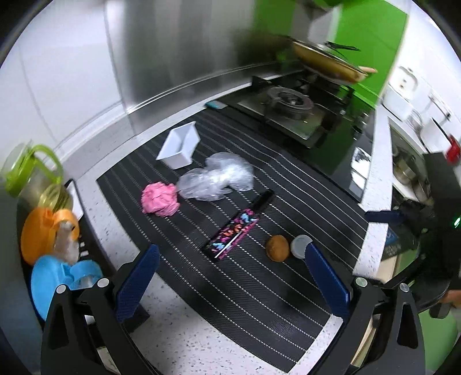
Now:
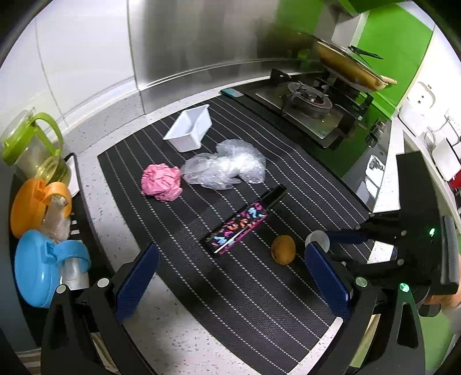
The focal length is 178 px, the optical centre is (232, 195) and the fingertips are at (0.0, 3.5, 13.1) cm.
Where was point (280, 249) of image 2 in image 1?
[274, 248]
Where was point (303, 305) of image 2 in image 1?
[303, 297]
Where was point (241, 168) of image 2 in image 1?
[231, 178]
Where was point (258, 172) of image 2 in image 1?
[247, 180]
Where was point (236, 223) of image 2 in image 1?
[231, 229]
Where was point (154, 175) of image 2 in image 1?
[152, 194]
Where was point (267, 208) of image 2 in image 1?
[258, 212]
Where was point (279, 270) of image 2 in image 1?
[276, 267]
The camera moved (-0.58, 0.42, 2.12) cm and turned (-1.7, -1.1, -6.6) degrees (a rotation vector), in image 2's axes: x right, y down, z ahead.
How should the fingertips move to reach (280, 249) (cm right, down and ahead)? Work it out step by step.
In image 1: (274, 248)
Lens distortion: small
Without the rotation = (274, 248) rotated by (1.7, 1.1, 6.6) degrees = (271, 247)
Shift in x = 271 − 280 = -9 px, too small to triangulate
Depth ≈ 19.3 cm
Right of the camera ≈ 5.5 cm
Down from the camera ≈ 6.3 cm
Offset = (right, down, depth) − fingertips = (5.5, 6.3, 19.3) − (0.0, 3.5, 13.1) = (5.5, 2.8, 6.2) cm
Would the fingertips close on that exact spot? no
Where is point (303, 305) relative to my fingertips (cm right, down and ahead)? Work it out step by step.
In image 1: (303, 297)
Lens distortion: too large to triangulate
Depth ≈ 17.1 cm
Right of the camera ≈ 8.5 cm
Down from the camera ≈ 13.2 cm
Offset = (right, down, depth) − fingertips = (8.5, 13.2, 17.1) − (0.0, 3.5, 13.1) = (8.5, 9.7, 4.0) cm
Would the fingertips close on that exact spot? no
